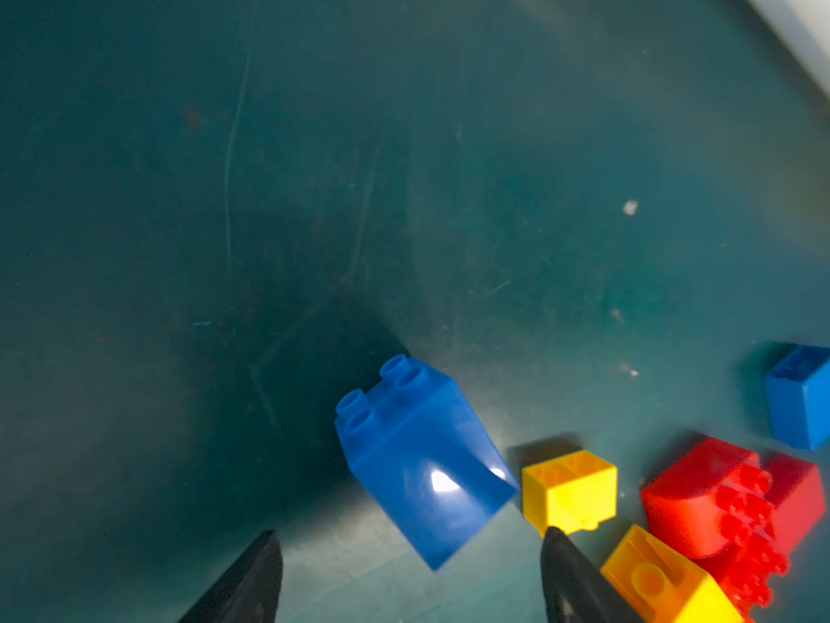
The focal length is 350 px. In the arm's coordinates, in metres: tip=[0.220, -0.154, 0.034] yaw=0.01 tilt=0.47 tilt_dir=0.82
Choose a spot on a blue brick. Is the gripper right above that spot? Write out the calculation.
Blue brick: pixel (425, 459)
Spot straight below the gripper: (412, 520)
Offset right in the image ≈ 0.000 m
Offset up in the image ≈ 0.021 m
Image right, in the arm's axes = (cos(yaw), sin(yaw)) = (cos(0.01), sin(0.01)) = (1.000, 0.010)
Image up, in the arm's axes = (-sin(yaw), cos(yaw)) = (-0.010, 1.000)
Move = offset right × image right + offset up × image up = 0.000 × (1.000, 0.010) + 0.021 × (-0.010, 1.000) = (0.000, 0.021) m
New position = tip + move = (0.220, -0.154) + (0.000, 0.021) = (0.220, -0.133) m
Distance to move = √(0.000² + 0.021²) = 0.021 m
Lined up (within 0.02 m)? 0.021 ≥ 0.02, so no
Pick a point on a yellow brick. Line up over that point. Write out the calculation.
Yellow brick: pixel (570, 485)
Spot straight below the gripper: (412, 520)
Offset right in the image ≈ 0.061 m
Offset up in the image ≈ -0.008 m (as if seen from straight overhead; perspective puts the point's pixel above the landing spot)
Image right, in the arm's axes = (cos(yaw), sin(yaw)) = (cos(0.01), sin(0.01)) = (1.000, 0.010)
Image up, in the arm's axes = (-sin(yaw), cos(yaw)) = (-0.010, 1.000)
Move = offset right × image right + offset up × image up = 0.061 × (1.000, 0.010) + (-0.008) × (-0.010, 1.000) = (0.061, -0.007) m
New position = tip + move = (0.220, -0.154) + (0.061, -0.007) = (0.281, -0.161) m
Distance to move = √(0.061² + (-0.007)²) = 0.061 m
Already lined up (within 0.02 m)? 0.061 ≥ 0.02, so no
